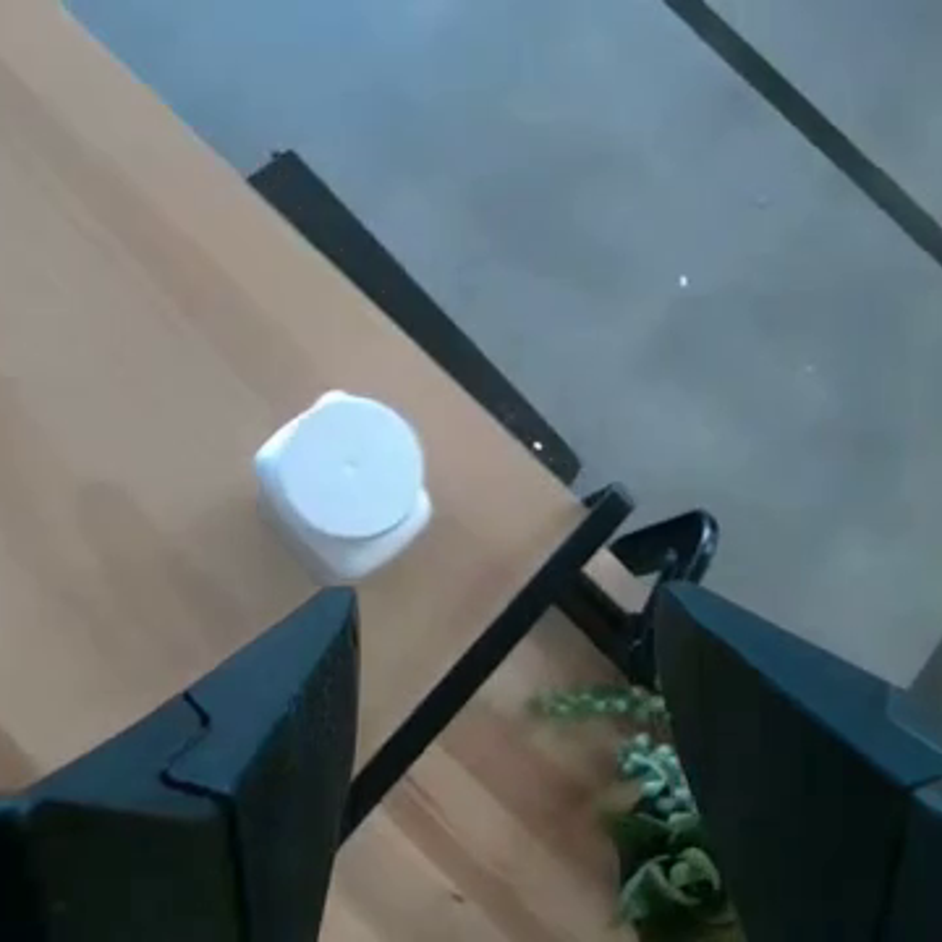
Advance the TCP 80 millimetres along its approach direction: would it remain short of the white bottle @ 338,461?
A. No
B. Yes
B. Yes
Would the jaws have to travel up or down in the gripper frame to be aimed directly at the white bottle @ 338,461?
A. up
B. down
B. down
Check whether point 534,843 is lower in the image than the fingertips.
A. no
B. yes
B. yes
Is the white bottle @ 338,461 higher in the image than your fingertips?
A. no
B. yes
B. yes
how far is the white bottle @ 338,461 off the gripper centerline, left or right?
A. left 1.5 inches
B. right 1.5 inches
A. left 1.5 inches
